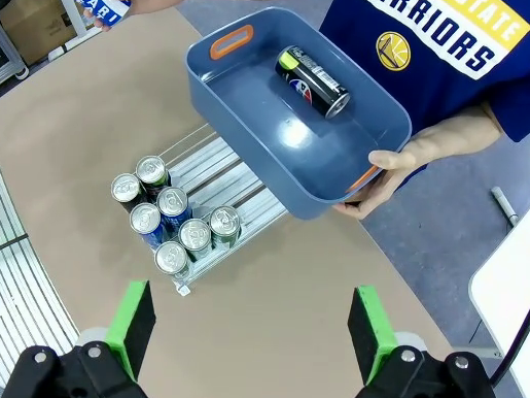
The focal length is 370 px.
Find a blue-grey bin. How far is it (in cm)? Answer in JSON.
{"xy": [309, 157], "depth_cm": 51.8}
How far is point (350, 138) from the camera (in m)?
0.530
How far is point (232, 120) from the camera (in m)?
0.457
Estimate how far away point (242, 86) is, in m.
0.549
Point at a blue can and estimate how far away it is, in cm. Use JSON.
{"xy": [146, 224], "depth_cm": 58.3}
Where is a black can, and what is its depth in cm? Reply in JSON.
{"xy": [306, 76], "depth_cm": 50.8}
